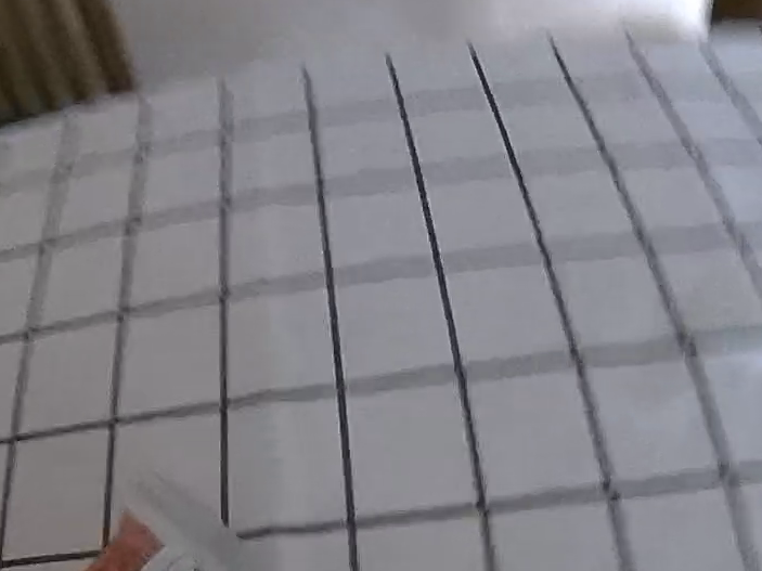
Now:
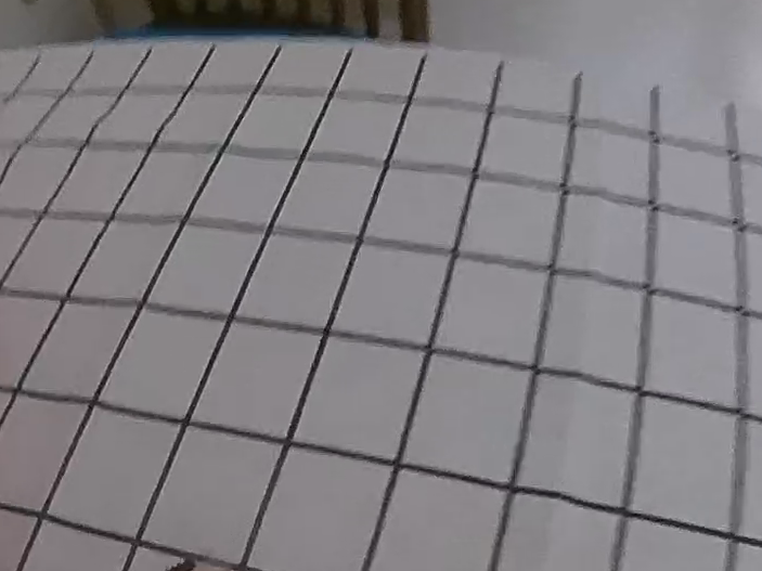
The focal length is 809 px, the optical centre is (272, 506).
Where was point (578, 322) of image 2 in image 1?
[261, 340]
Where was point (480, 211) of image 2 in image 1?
[142, 260]
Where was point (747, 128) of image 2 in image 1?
[410, 70]
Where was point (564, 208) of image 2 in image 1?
[227, 227]
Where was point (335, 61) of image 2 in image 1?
out of view
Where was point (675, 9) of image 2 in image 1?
out of view
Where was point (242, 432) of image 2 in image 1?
out of view
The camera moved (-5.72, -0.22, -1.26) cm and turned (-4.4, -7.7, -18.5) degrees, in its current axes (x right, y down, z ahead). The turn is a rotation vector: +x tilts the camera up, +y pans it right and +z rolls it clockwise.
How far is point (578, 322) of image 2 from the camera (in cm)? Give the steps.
In image 1: (261, 340)
Lens distortion: too large to triangulate
Depth by eye: about 26.5 cm
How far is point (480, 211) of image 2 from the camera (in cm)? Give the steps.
In image 1: (142, 260)
Lens distortion: too large to triangulate
Depth by eye: about 29.4 cm
